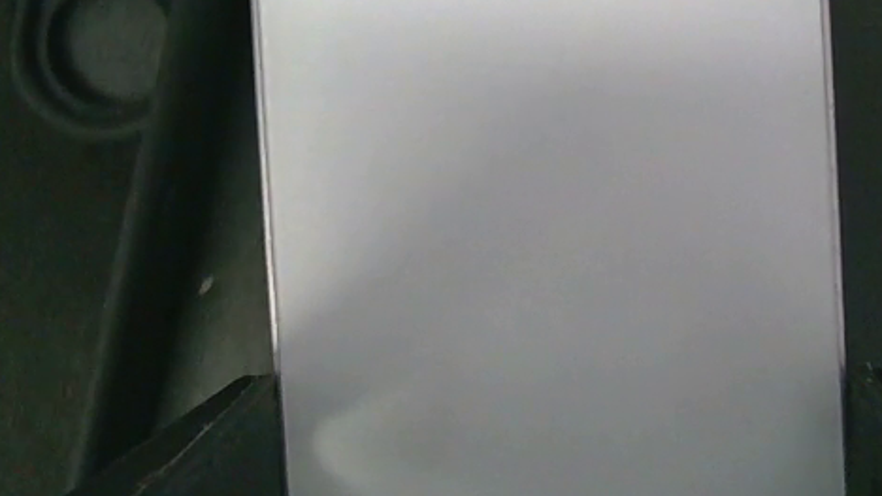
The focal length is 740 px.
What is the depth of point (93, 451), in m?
0.096
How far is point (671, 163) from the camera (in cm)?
8.7
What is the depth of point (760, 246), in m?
0.088
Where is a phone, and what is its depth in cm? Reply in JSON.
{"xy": [545, 117], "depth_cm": 8.7}
